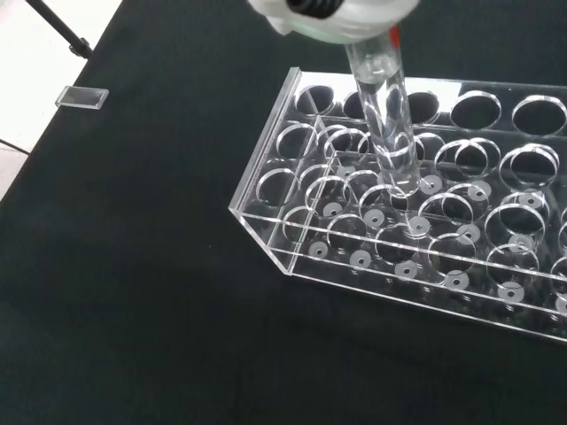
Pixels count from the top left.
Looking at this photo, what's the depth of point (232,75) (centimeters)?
The distance from the camera to point (232,75) comes out to 38.4 centimetres.
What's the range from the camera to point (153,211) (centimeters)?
From where the picture was taken, point (153,211) is about 34.7 centimetres away.
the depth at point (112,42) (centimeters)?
The distance from the camera to point (112,42) is 45.1 centimetres.
